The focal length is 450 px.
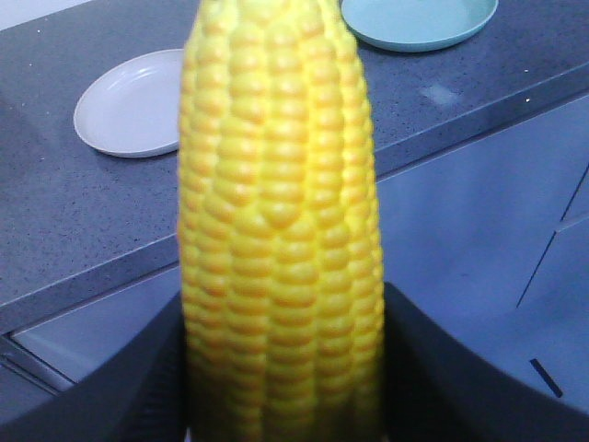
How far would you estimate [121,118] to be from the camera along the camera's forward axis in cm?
58.3

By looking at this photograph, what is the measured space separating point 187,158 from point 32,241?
1.515 feet

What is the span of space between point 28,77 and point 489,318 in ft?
3.51

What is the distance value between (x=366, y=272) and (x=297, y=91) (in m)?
0.04

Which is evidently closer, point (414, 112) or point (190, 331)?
point (190, 331)

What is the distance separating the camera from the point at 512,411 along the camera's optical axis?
0.210ft

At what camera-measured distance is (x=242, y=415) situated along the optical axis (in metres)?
0.09

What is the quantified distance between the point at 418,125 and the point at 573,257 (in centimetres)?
71.8

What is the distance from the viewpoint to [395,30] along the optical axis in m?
0.61

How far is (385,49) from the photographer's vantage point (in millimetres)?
602

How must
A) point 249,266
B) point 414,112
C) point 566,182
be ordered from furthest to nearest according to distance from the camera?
point 566,182
point 414,112
point 249,266

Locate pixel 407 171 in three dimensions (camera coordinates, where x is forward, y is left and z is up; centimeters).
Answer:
(54.5, -15.3, 3.9)

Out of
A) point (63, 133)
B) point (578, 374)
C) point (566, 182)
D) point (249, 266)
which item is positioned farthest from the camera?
point (578, 374)

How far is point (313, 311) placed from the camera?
88 millimetres

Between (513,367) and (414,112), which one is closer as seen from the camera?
(414,112)

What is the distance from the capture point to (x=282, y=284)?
0.09 m

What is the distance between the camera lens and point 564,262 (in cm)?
99.4

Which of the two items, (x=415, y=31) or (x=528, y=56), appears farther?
(x=415, y=31)

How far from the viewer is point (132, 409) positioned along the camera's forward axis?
6.7cm

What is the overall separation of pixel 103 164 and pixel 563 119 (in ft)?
1.92

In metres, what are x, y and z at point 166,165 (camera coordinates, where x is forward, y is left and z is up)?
(0.523, 0.132, 0.045)

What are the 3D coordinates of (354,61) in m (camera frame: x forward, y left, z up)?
(0.095, -0.016, 0.030)
